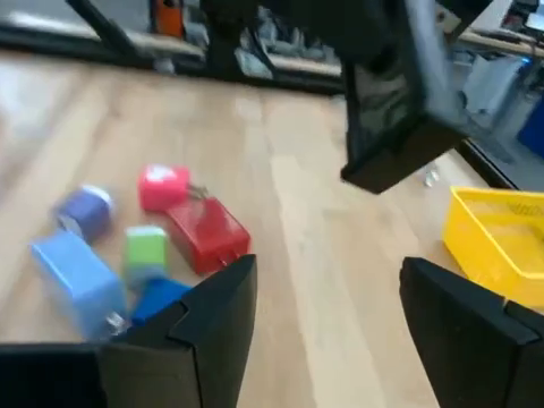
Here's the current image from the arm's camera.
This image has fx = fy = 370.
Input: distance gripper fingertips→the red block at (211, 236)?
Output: about 18.7 centimetres
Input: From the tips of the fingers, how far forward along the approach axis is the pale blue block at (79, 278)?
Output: about 8.6 centimetres
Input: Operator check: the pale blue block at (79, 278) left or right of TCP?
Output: left
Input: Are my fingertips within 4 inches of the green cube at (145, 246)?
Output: no
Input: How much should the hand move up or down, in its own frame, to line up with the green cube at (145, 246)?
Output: 6.2 centimetres down
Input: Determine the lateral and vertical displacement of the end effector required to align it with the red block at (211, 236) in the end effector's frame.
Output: 7.3 centimetres left, then 6.6 centimetres down
